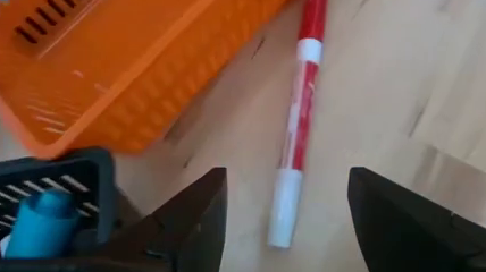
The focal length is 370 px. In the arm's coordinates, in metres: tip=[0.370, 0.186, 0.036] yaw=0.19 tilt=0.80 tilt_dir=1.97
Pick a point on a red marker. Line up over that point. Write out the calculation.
Red marker: at (286, 193)
Spot straight below the gripper: (305, 213)
Error right in the picture ≈ -0.007 m
Error up in the picture ≈ 0.006 m
Picture right, in the arm's axes = (cos(yaw), sin(yaw)) = (cos(0.19), sin(0.19)) = (0.982, 0.189)
Picture up, in the arm's axes = (-sin(yaw), cos(yaw)) = (-0.189, 0.982)
Move = error right × picture right + error up × picture up = -0.007 × (0.982, 0.189) + 0.006 × (-0.189, 0.982) = (-0.008, 0.005) m
New position = tip + move = (0.370, 0.186) + (-0.008, 0.005) = (0.362, 0.191) m
Distance to move = √((-0.008)² + 0.005²) = 0.009 m
Lined up before the move (within 0.02 m)? 0.009 < 0.02, so yes
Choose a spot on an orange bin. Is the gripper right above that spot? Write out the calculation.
Orange bin: at (98, 9)
Spot straight below the gripper: (305, 213)
Error right in the picture ≈ -0.106 m
Error up in the picture ≈ 0.112 m
Picture right, in the arm's axes = (cos(yaw), sin(yaw)) = (cos(0.19), sin(0.19)) = (0.982, 0.189)
Picture up, in the arm's axes = (-sin(yaw), cos(yaw)) = (-0.189, 0.982)
Move = error right × picture right + error up × picture up = -0.106 × (0.982, 0.189) + 0.112 × (-0.189, 0.982) = (-0.125, 0.090) m
New position = tip + move = (0.370, 0.186) + (-0.125, 0.090) = (0.245, 0.276) m
Distance to move = √((-0.125)² + 0.090²) = 0.154 m
Lined up (within 0.02 m)? 0.154 ≥ 0.02, so no
